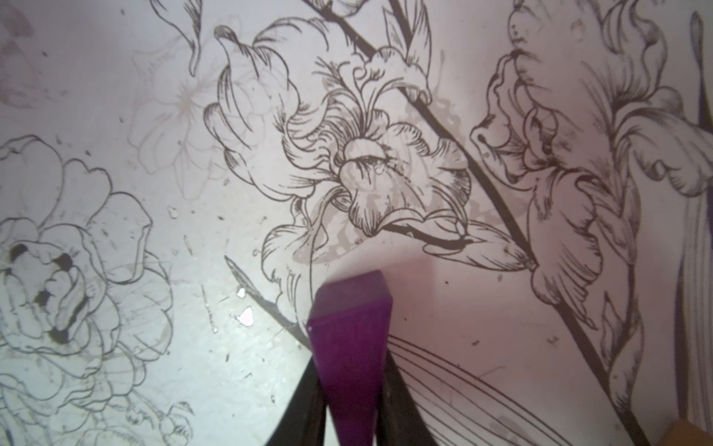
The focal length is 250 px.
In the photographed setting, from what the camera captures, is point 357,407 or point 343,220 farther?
point 343,220

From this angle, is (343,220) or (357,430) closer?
(357,430)

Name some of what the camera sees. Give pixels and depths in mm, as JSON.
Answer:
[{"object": "floral bench", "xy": [115, 97], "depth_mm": 96}]

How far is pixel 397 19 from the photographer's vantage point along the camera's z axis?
9.4 cm

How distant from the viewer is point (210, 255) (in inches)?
3.92

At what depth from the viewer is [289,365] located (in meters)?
0.102

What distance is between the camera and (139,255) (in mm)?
100

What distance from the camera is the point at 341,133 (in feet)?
0.316

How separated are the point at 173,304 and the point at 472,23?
15.4cm

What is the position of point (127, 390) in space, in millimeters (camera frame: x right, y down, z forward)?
(-92, 66, 103)

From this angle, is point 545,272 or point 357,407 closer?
point 357,407

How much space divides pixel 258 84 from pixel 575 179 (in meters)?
0.126

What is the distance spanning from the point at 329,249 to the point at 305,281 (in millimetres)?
15

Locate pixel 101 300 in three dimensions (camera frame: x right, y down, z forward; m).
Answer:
(-0.100, 0.031, 0.101)

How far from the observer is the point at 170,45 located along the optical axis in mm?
95

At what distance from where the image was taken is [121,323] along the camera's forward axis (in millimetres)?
102

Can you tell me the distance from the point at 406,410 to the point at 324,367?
24 millimetres

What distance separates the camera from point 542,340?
10.0 cm
